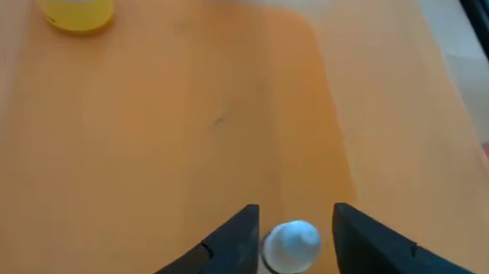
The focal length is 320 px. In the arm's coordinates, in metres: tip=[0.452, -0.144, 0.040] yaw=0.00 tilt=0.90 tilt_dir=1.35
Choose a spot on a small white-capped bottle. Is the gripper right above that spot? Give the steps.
Small white-capped bottle: at (287, 249)
Where the gripper would land: (287, 218)
Offset right in the picture: about -0.001 m
Offset up in the picture: about -0.011 m
Picture right, in the arm's axes = (cos(yaw), sin(yaw)) = (cos(0.00), sin(0.00)) = (1.000, 0.000)
Picture up, in the arm's axes = (-sin(yaw), cos(yaw)) = (0.000, 1.000)
Move = offset right * picture right + offset up * picture up = -0.001 * (1.000, 0.000) + (-0.011) * (0.000, 1.000) = (-0.001, -0.011) m
New position = tip + move = (0.452, -0.144) + (-0.001, -0.011) = (0.451, -0.155) m
Distance to move = sqrt((-0.001)^2 + (-0.011)^2) = 0.011 m
Lined up (within 0.02 m)? 0.011 < 0.02, so yes
